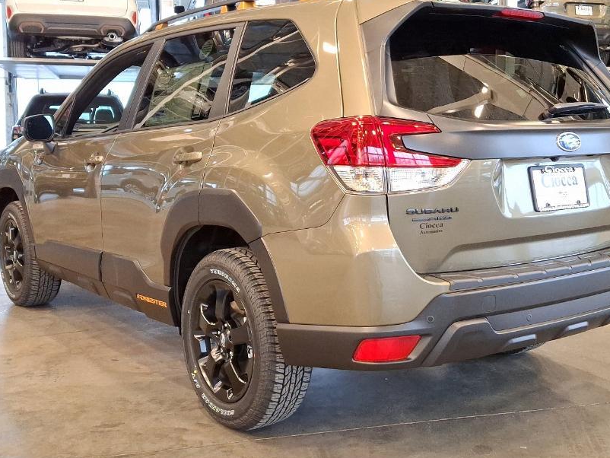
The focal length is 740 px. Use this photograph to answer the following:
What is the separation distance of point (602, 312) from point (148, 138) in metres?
1.92

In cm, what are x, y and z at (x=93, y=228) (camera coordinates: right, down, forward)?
(-102, 0, 359)

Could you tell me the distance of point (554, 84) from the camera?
2684 mm

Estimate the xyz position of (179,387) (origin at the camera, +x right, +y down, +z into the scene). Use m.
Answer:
(-0.55, 0.69, 3.26)

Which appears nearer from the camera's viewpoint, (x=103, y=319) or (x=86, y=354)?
(x=86, y=354)

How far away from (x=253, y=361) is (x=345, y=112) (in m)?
0.92

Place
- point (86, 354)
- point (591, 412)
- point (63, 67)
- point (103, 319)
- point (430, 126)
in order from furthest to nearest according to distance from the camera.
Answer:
point (63, 67) → point (103, 319) → point (86, 354) → point (591, 412) → point (430, 126)

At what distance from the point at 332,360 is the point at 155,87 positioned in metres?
1.59

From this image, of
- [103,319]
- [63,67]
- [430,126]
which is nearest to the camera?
[430,126]

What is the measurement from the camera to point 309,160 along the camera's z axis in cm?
229

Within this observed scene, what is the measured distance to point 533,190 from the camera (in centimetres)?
239

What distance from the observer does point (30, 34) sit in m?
9.09

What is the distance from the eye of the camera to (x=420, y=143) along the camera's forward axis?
2.18 metres

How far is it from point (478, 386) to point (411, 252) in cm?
128

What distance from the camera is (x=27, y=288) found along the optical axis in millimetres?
4610

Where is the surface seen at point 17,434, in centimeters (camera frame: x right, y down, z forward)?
(-107, 76, 278)

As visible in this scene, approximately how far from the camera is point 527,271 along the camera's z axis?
2.35 metres

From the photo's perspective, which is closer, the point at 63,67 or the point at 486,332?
the point at 486,332

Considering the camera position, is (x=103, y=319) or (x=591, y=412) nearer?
(x=591, y=412)

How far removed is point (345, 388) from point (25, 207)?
2.34 metres

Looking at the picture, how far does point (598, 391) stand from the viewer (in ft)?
10.3

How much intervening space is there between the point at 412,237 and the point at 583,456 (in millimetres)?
1030

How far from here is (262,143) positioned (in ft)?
8.15
